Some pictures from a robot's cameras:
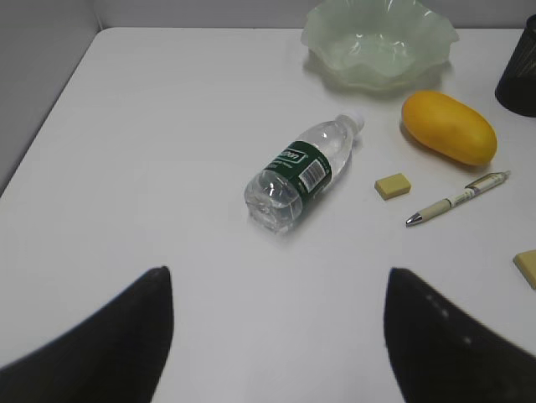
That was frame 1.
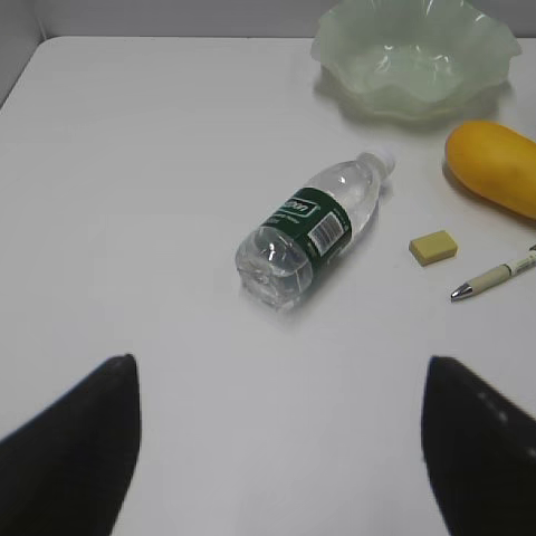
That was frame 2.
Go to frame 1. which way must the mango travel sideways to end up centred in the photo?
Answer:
Left
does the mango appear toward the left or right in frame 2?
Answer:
Right
